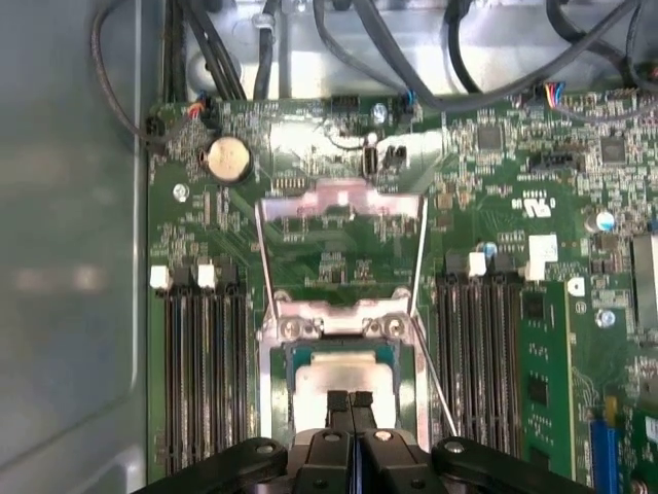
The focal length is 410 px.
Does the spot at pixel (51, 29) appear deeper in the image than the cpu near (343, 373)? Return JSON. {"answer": false}
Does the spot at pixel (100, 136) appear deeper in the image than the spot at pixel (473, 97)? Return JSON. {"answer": false}
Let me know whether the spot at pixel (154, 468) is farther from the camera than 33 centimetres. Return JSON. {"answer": false}
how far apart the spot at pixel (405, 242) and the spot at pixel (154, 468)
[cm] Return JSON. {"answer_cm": 15.3}
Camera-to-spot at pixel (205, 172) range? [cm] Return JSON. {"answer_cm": 19.1}
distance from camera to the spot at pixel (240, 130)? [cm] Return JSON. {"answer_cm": 19.4}
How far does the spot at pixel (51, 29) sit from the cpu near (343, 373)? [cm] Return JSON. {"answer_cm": 16.5}
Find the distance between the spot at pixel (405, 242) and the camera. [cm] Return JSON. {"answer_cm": 18.9}
